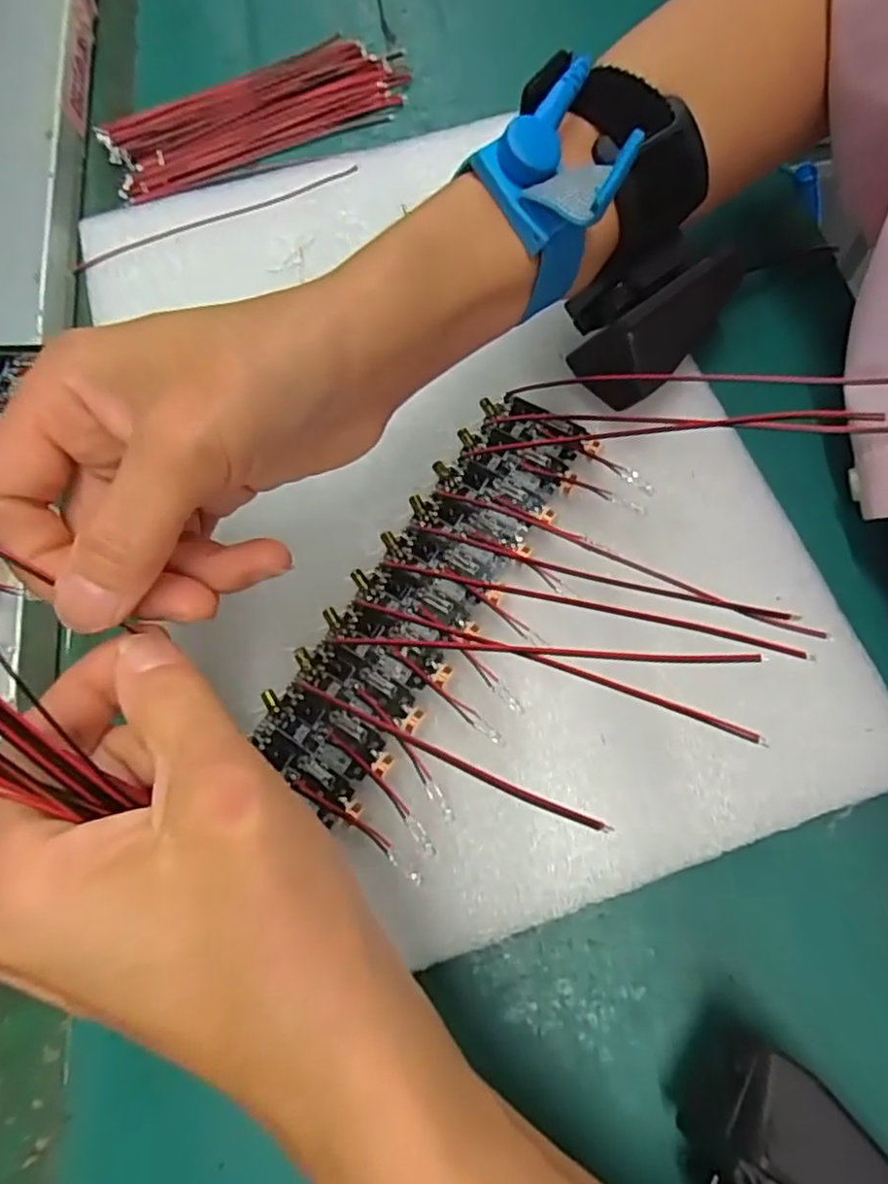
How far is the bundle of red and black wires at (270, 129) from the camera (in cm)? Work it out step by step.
Opposite edges: (119, 168), (403, 62)
Real size ≈ 14.7 cm
Size in the image = √((403 − 119)² + (168 − 62)²) = 303 px
Focal length ≈ 690 px
Distance from the camera = focal length × real size / size in the image = 690 × 14.7 / 303 = 33.5 cm
